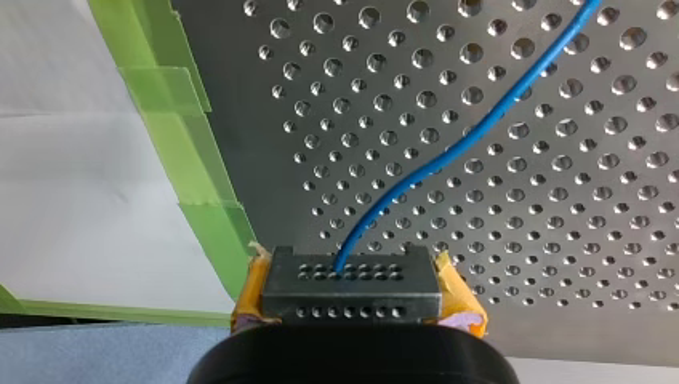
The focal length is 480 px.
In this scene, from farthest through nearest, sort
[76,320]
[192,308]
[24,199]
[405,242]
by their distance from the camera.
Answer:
[76,320] → [192,308] → [24,199] → [405,242]

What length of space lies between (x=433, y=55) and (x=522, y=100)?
4.5 centimetres

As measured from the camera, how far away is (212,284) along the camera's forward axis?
374 mm

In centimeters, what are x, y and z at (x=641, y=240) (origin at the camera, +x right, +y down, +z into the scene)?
(15.9, 1.9, 25.6)

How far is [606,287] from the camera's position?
0.940 feet

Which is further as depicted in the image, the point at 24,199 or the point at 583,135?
the point at 24,199

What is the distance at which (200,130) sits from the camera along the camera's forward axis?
0.263m

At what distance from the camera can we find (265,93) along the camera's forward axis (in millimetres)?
238

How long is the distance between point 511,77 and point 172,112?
0.171 metres

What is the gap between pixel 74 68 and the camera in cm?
25.3

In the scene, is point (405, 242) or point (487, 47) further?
point (405, 242)

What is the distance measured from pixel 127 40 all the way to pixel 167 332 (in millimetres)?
294

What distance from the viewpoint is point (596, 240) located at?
26.2 cm

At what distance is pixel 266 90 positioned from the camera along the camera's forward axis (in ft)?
0.776

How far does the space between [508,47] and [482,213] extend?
0.315ft

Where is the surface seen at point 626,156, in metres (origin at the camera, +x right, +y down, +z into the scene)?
(0.132, -0.023, 0.223)

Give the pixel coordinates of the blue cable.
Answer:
(447, 157)

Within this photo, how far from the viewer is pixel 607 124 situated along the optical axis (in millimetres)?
215
